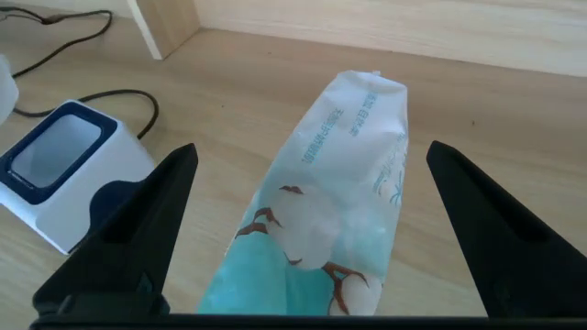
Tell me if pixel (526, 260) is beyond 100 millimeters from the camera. nope
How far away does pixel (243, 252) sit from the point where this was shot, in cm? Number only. 14
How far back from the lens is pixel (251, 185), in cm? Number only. 29
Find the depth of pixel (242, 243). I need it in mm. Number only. 141
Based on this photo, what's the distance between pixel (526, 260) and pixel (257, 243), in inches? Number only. 4
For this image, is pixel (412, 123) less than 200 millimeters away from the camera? nope
